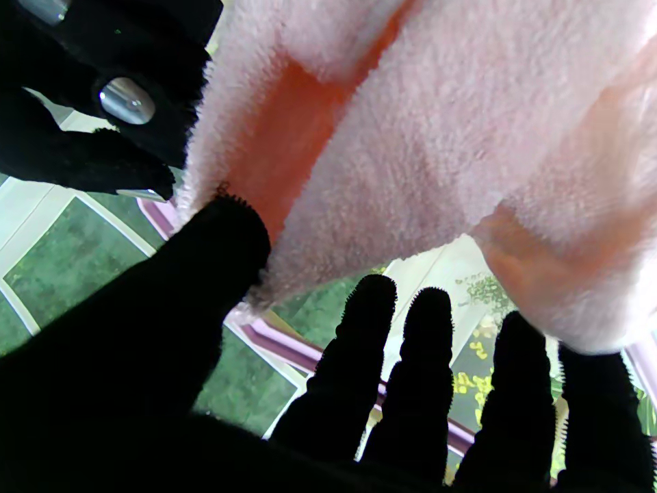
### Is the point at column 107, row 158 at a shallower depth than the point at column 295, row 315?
yes

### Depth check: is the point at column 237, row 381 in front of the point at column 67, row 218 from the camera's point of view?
yes

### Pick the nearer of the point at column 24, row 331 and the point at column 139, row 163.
the point at column 139, row 163

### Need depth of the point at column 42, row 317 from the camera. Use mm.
597 mm

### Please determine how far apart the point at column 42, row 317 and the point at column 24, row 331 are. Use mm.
30 mm

